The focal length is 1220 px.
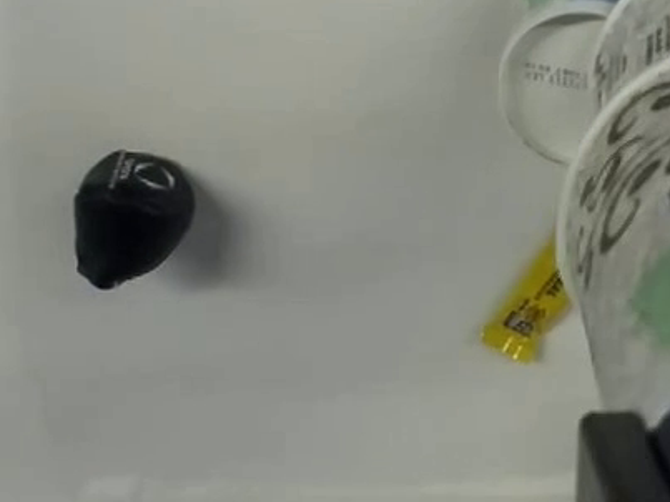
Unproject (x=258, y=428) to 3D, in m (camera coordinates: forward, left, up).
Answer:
(0.703, 0.044, -0.103)

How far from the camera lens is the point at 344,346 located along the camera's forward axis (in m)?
0.65

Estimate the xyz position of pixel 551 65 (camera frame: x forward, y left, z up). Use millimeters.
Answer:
(427, -76, 64)

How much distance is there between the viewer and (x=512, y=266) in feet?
1.97

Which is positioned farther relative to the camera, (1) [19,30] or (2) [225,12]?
(1) [19,30]

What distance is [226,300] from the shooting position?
26.01 inches

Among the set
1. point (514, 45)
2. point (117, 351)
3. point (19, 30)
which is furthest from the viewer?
point (117, 351)

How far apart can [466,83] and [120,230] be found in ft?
0.58

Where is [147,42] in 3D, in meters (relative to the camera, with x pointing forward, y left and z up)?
(0.594, 0.088, 0.098)

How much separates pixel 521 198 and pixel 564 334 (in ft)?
0.26

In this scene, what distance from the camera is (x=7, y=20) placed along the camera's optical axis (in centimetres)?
61.1

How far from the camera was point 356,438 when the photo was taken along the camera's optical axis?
0.69 metres

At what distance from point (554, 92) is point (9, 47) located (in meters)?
0.30

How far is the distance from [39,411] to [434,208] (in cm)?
29.4

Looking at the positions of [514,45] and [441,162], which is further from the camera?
[441,162]

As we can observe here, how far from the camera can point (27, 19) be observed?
607mm

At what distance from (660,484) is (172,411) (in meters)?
0.59

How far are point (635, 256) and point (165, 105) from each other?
441 millimetres

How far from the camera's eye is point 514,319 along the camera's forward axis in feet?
1.99

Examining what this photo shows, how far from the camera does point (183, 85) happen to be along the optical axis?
0.60m

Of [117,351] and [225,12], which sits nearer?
[225,12]

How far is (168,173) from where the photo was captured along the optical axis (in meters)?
0.61

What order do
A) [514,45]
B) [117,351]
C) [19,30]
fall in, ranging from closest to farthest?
[514,45]
[19,30]
[117,351]
